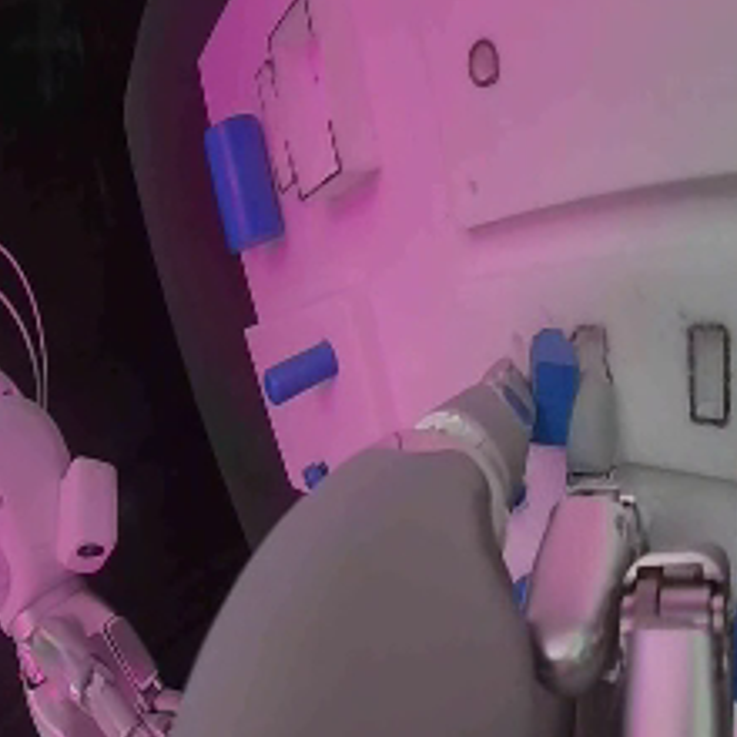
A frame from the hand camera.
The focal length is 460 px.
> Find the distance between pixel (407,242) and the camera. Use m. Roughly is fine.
0.19
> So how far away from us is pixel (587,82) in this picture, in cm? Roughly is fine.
11
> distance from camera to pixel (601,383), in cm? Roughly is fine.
12
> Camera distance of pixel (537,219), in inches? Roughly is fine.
6
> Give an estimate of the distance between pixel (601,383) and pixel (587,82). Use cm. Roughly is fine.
7
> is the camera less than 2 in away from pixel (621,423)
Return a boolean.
False
